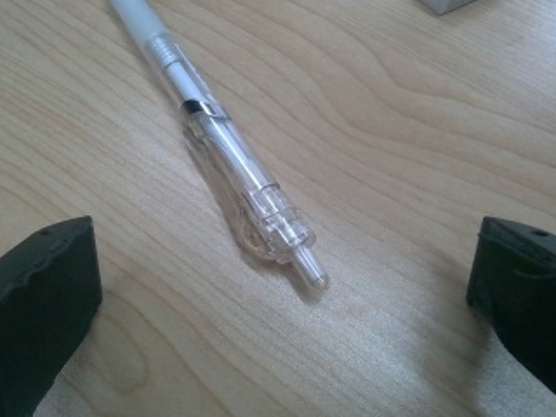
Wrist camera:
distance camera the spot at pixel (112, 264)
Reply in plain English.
0.097 meters from the camera.
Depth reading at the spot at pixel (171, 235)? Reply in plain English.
About 0.102 meters from the camera.
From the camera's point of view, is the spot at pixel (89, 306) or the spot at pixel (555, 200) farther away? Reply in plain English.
The more distant is the spot at pixel (555, 200).
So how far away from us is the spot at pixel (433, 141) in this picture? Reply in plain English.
Looks like 0.122 meters.
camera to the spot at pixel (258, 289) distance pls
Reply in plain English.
It's roughly 0.097 meters from the lens.
